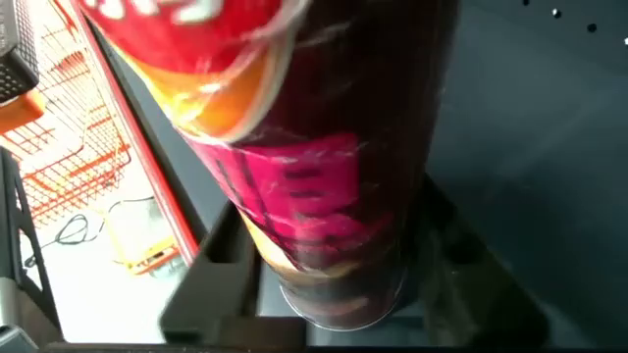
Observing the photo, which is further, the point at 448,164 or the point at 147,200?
the point at 147,200

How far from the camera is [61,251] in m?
1.17

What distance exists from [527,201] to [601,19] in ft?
0.48

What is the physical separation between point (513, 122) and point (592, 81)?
61 millimetres

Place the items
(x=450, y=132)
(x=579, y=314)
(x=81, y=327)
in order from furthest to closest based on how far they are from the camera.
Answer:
(x=81, y=327) → (x=450, y=132) → (x=579, y=314)

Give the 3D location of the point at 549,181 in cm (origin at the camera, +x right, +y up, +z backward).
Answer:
(14.8, -0.4, -19.9)

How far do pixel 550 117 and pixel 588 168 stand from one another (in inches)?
1.66

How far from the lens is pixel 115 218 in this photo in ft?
3.87

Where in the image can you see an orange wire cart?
(69, 146)

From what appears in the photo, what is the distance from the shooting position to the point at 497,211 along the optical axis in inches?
7.68

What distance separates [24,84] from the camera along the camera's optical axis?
49.0cm

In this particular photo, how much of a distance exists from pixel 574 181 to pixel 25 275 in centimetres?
46.2

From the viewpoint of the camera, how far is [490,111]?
0.23 m

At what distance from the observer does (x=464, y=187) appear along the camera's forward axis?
0.21 metres

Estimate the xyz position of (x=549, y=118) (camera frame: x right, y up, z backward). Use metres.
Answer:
(0.163, 0.040, -0.220)

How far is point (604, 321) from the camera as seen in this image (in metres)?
0.16

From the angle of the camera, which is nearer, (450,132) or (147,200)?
(450,132)

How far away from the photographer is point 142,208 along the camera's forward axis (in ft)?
3.87
